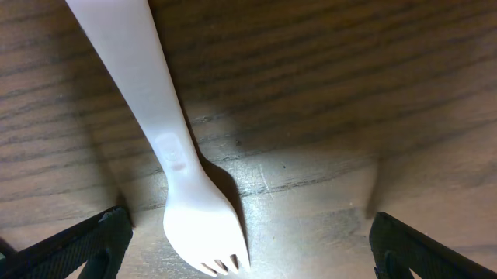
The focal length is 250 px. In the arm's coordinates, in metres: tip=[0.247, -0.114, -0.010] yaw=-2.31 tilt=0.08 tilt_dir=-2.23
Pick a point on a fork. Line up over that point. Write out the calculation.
Fork: at (175, 147)
Going straight down, the gripper lands at: (245, 230)
Offset right in the picture ~ -0.022 m
Offset up in the picture ~ 0.035 m
Picture right, in the arm's axes = (cos(yaw), sin(yaw)) = (cos(-2.31), sin(-2.31)) = (-0.674, -0.739)
Picture up, in the arm's axes = (-sin(yaw), cos(yaw)) = (0.739, -0.674)
Move = offset right * picture right + offset up * picture up = -0.022 * (-0.674, -0.739) + 0.035 * (0.739, -0.674) = (0.041, -0.007) m
Goal = tip + move = (0.247, -0.114) + (0.041, -0.007) = (0.288, -0.121) m
Length of the move = sqrt(0.041**2 + (-0.007)**2) = 0.042 m
Lined up before the move (within 0.02 m)? 0.042 >= 0.02, so no
